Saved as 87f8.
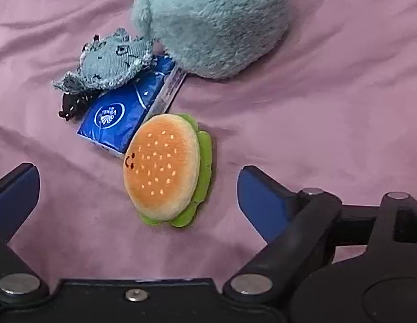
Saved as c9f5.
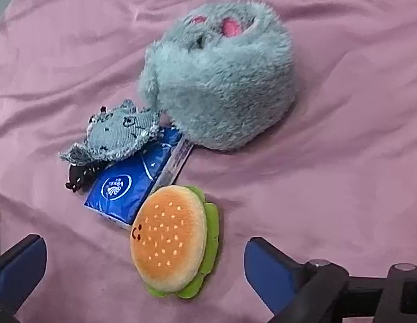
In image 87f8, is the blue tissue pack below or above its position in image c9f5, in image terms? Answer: Above.
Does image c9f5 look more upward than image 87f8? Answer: Yes.
